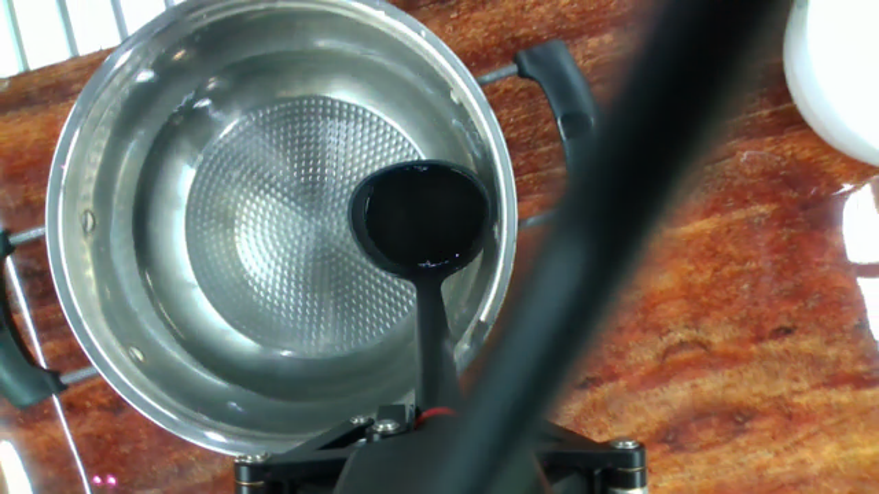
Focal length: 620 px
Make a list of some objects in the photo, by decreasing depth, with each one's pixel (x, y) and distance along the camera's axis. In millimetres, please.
- stainless steel pot: [205, 260], 458 mm
- white bowl: [831, 47], 388 mm

